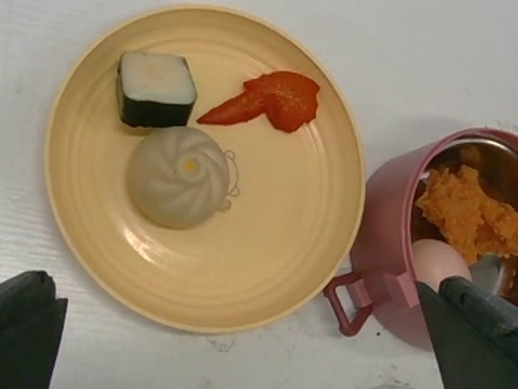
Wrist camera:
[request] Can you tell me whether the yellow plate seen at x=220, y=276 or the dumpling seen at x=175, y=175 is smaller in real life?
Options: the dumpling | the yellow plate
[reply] the dumpling
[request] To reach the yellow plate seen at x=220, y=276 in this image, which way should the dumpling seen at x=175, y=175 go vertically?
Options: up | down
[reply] down
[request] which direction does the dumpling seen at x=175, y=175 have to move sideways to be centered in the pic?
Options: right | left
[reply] right
